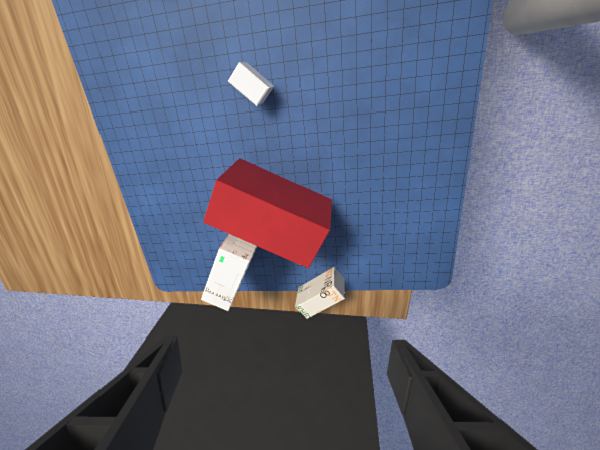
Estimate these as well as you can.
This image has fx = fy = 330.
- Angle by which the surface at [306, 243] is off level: 0°
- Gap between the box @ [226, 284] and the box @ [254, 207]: 0.7 centimetres
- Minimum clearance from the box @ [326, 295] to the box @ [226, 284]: 6.7 centimetres
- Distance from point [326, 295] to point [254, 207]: 13.5 centimetres
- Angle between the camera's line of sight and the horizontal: 65°
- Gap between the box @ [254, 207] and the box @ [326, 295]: 4.9 centimetres
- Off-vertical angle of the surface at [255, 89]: 90°
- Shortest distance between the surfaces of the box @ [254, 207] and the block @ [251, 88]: 5.7 centimetres
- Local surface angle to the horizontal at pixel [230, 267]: 0°
